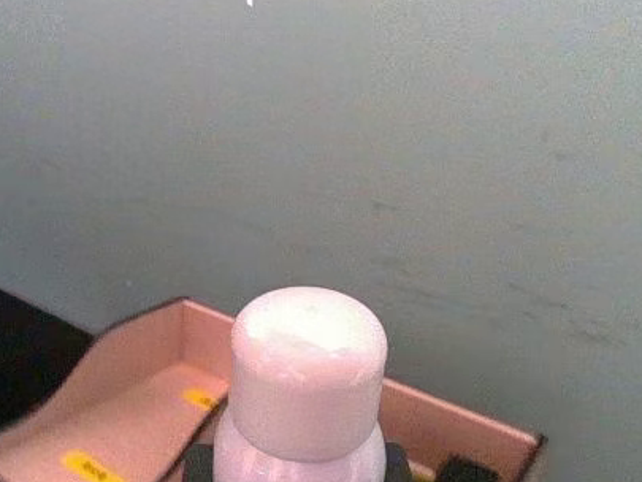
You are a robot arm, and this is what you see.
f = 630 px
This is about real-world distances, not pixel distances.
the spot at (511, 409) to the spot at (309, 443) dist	375 millimeters
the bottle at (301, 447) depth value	122 millimeters
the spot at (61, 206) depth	678 millimeters
